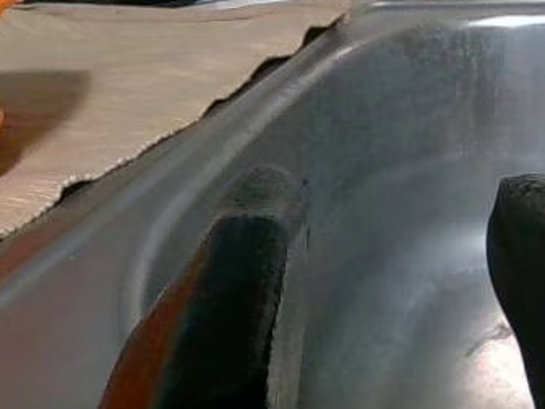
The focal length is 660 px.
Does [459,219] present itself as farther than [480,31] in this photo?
Yes

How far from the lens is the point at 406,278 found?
1.352 feet

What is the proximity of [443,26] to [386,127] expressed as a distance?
2.92 inches

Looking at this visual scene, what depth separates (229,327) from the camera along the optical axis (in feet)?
0.214

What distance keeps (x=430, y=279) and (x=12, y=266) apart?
29.3cm

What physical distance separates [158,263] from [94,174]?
4.6 centimetres

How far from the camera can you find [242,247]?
75mm

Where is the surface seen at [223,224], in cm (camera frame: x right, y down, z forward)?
(-0.6, 0.2, 8.1)

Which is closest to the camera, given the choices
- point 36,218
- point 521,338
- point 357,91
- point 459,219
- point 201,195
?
point 521,338

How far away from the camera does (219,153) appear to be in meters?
0.256

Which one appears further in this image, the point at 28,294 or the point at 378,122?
the point at 378,122

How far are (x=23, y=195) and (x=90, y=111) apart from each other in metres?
0.094

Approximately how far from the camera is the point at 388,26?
385 millimetres

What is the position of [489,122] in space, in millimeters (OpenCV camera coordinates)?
(141, -53, 405)

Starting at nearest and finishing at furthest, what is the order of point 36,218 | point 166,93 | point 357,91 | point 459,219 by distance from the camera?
1. point 36,218
2. point 166,93
3. point 357,91
4. point 459,219

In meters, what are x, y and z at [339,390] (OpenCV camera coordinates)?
(0.037, 0.099, 0.359)

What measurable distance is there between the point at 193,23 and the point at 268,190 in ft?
1.231

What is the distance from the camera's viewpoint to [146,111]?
29.2 centimetres

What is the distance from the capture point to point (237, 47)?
35.6cm

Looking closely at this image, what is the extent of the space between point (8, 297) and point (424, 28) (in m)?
0.297

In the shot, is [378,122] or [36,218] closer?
[36,218]

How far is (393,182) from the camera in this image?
1.321ft

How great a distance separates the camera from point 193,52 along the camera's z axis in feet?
1.209
